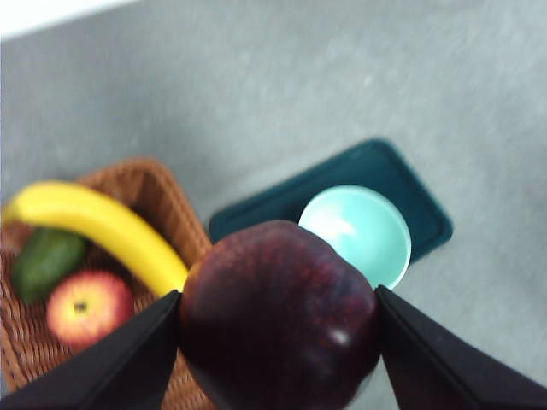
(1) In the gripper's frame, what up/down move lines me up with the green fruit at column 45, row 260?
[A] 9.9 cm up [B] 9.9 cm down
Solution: B
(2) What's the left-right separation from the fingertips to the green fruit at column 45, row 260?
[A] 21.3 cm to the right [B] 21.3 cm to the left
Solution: B
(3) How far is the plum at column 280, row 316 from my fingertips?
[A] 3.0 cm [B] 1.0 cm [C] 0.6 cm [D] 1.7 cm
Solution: A
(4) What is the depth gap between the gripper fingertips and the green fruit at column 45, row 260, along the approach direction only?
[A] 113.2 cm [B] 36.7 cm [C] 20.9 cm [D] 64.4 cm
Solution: C
